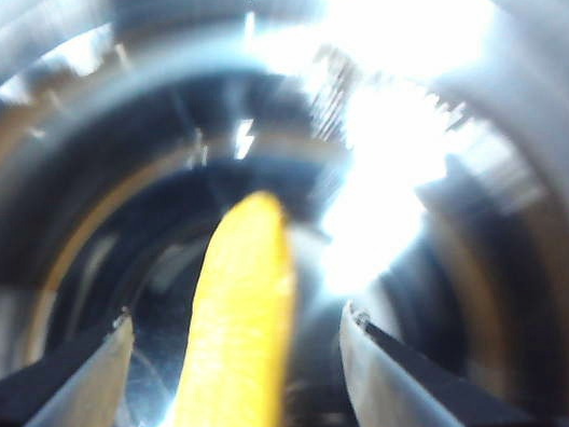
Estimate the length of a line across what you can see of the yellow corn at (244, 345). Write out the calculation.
True size: about 3.6 cm
Endpoints: (188, 336), (288, 352)
Size in the image = sqrt((288 - 188)^2 + (352 - 336)^2) = 101 px
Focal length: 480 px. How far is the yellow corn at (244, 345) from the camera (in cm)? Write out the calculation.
Distance = focal length * true size / size in the image = 480 * 3.6 / 101 = 17.1 cm
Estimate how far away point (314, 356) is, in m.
0.206
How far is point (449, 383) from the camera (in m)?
0.079
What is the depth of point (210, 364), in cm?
16.5
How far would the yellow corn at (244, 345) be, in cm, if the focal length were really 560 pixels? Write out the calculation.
Distance = focal length * true size / size in the image = 560 * 3.6 / 101 = 20.0 cm
